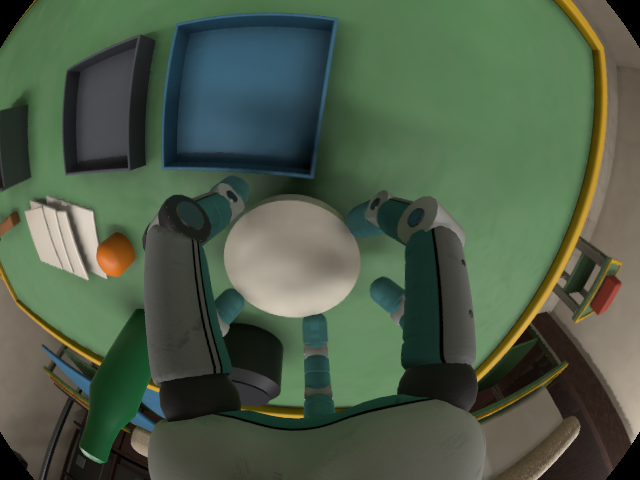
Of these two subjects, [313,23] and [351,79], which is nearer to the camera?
[313,23]

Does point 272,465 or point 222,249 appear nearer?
point 272,465

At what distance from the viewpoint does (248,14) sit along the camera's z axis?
76 millimetres

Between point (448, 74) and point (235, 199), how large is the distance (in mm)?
163

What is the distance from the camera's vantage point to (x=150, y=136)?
0.394ft

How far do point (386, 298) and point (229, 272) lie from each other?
101 mm

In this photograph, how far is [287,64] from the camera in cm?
10.7

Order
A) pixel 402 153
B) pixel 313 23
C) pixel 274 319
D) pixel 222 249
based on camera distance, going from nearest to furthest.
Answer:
pixel 313 23, pixel 402 153, pixel 222 249, pixel 274 319

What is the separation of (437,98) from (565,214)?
25.5 centimetres

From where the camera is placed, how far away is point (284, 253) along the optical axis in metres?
0.12

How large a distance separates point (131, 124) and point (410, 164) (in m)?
0.20

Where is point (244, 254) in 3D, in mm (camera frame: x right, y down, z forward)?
(-43, 8, 124)

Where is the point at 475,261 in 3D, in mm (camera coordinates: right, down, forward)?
(155, 21, 186)

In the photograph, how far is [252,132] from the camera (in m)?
0.13

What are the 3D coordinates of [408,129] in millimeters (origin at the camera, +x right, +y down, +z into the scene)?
(60, -75, 131)

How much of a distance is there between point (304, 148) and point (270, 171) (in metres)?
0.03

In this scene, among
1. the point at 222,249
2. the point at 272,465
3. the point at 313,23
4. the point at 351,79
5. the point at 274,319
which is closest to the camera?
the point at 272,465

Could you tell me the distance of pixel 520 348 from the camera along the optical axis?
3.654ft

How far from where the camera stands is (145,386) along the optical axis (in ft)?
0.48

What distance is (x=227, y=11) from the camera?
3.31 inches

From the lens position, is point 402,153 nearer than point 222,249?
Yes

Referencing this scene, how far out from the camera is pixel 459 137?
0.13m
